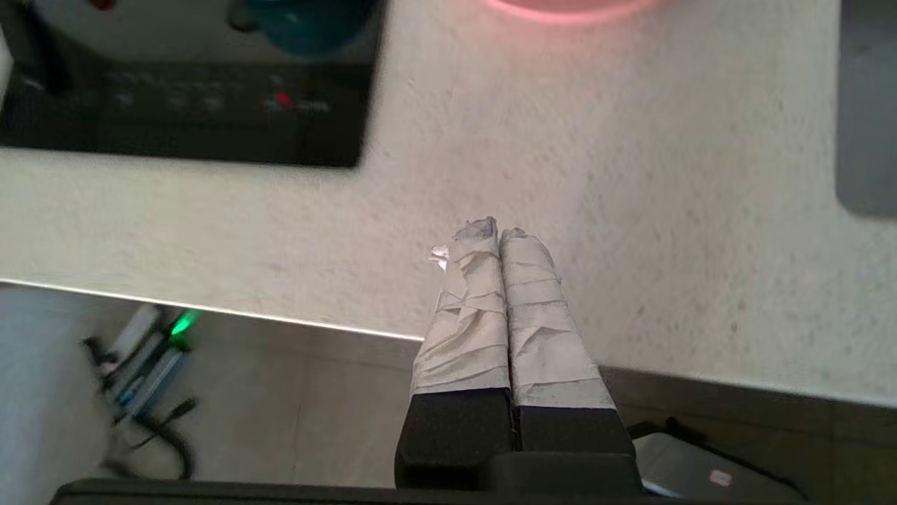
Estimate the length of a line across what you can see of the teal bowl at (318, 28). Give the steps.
Physical size ≈ 7.7 cm
Edge pixels: (258, 28), (364, 28)
Apparent size = 364 − 258 = 106 px
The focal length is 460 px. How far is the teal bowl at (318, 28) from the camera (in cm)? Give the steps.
Distance = focal length × physical size ÷ apparent size = 460 × 7.7 ÷ 106 = 33.4 cm
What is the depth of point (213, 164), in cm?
31.3
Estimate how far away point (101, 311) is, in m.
1.273
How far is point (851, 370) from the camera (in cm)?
23.9
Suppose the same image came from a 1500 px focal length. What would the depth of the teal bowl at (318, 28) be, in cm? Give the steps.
Distance = focal length × physical size ÷ apparent size = 1500 × 7.7 ÷ 106 = 109.0 cm
